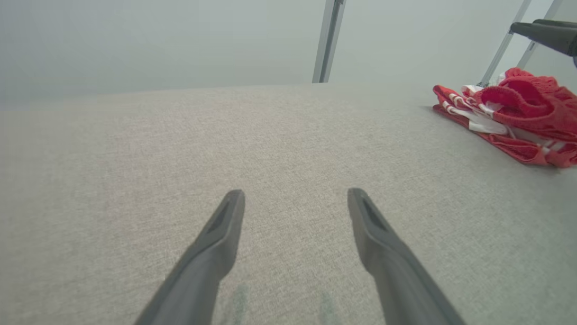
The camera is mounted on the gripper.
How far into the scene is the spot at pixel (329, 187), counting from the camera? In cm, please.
21.2
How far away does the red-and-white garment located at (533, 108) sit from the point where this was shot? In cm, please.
29.4
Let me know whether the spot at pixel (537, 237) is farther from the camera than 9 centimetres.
yes
